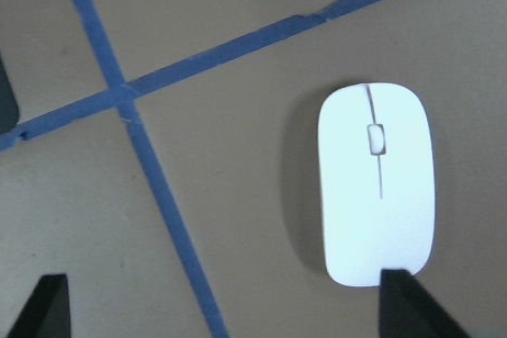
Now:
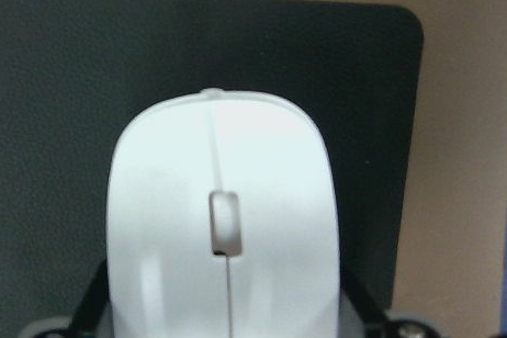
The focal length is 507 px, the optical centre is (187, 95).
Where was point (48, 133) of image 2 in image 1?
out of view
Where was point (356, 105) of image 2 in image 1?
out of view
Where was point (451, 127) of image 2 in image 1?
out of view
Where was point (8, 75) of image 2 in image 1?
out of view
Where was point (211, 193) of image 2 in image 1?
out of view
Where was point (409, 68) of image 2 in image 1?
out of view
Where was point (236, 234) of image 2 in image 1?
out of view
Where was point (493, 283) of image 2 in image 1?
out of view
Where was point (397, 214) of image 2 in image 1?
out of view
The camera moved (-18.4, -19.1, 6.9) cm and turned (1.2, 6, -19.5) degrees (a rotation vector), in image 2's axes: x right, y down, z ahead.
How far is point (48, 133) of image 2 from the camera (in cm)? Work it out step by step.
Same point in image 1: out of view, so can't triangulate
Depth ≈ 16.4 cm
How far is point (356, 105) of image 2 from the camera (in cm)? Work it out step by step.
Same point in image 1: out of view, so can't triangulate
Depth ≈ 16.9 cm
